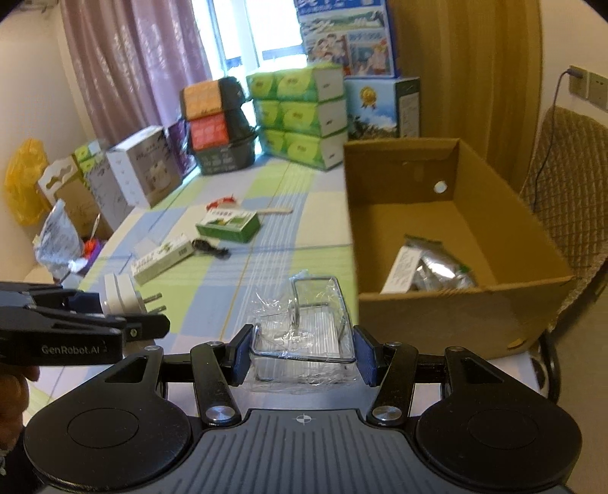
For this image, determine the depth of the spot at (211, 56). Measure in mm. 1243
what depth is the spot at (448, 99) at
Measure in mm. 635
Is the spot at (248, 439) or the spot at (254, 64) the nearer one? spot at (248, 439)
Okay, how far behind the spot at (135, 325) does the spot at (109, 87) sit? Measure in mm. 1116
Please determine how far apart the spot at (448, 99) and the spot at (437, 288) are. Measure in mm. 651
What's the depth of the spot at (437, 288) in this frame? Measure in mm. 298
how far between the spot at (109, 87) and the spot at (254, 64)
Measure in mm. 982
